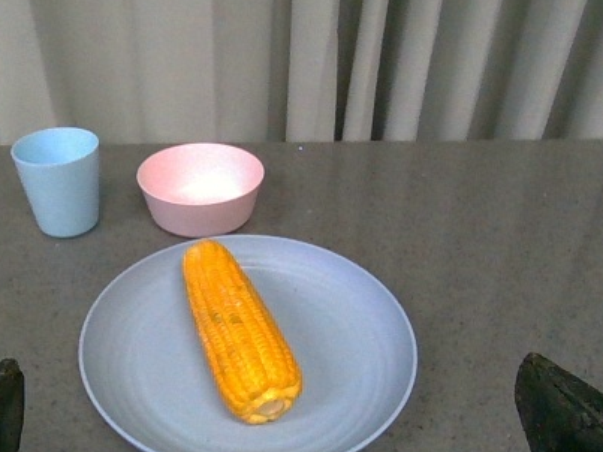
Along the line the hand is pointing, how far ahead of the fingertips does the corn lie? Tell me briefly. Approx. 188 millimeters.
Is the corn higher or lower than the gripper's aim point in the wrist camera, and by what distance? Tell me briefly. Move 174 millimeters down.
Going 140 millimeters along the direction the fingers point: short of the plate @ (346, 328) still? True or false? true
Looking at the image, how far left or right of the fingertips is the plate? Tell me briefly. 84 millimeters to the right, approximately.
